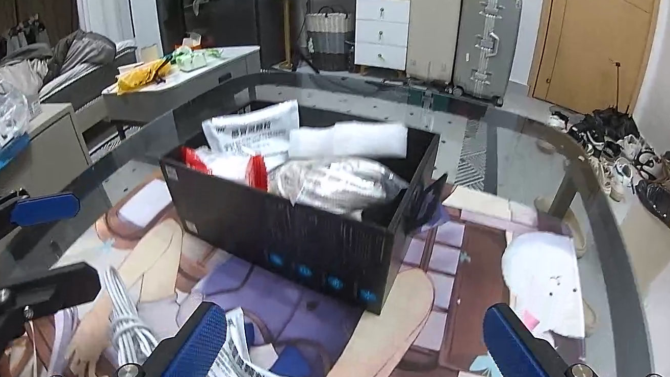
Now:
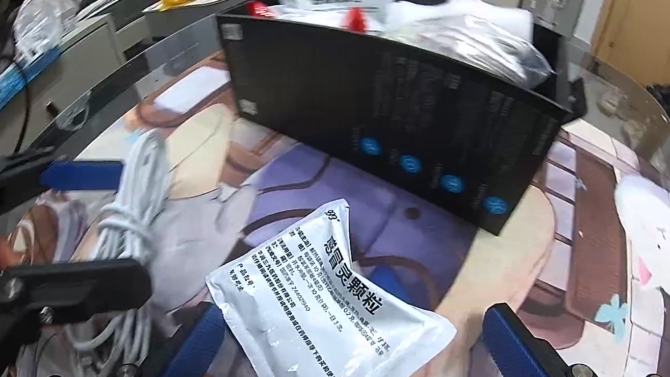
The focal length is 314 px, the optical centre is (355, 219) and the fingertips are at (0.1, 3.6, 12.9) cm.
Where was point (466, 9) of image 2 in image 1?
[344, 135]
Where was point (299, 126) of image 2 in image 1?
[228, 243]
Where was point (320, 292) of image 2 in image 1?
[230, 374]
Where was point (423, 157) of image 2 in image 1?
[311, 266]
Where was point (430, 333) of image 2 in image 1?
out of view
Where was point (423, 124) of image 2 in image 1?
[304, 245]
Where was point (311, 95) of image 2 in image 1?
[231, 225]
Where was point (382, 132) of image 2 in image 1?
[282, 249]
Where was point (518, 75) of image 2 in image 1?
[374, 196]
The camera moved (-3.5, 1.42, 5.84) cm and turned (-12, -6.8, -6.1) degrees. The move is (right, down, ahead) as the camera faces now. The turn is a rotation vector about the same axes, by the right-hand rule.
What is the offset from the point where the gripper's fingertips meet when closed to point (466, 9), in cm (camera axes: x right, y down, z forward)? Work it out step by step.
Match in image 1: (344, 135)
Lens distortion: too large to triangulate
Depth by eye ≈ 14.0 cm
Right of the camera ≈ 6.2 cm
Down from the camera ≈ -11.9 cm
Offset = (right, down, depth) − fingertips = (6.2, -11.9, 14.0) − (0.1, 3.6, 12.9) = (6.1, -15.5, 1.1) cm
Between the fingers? no
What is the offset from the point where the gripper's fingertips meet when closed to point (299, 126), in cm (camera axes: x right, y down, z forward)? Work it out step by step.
Match in image 1: (228, 243)
Lens distortion: too large to triangulate
Depth by eye ≈ 16.6 cm
Right of the camera ≈ -3.1 cm
Down from the camera ≈ -5.1 cm
Offset = (right, down, depth) − fingertips = (-3.1, -5.1, 16.6) − (0.1, 3.6, 12.9) = (-3.2, -8.7, 3.7) cm
Between the fingers? no
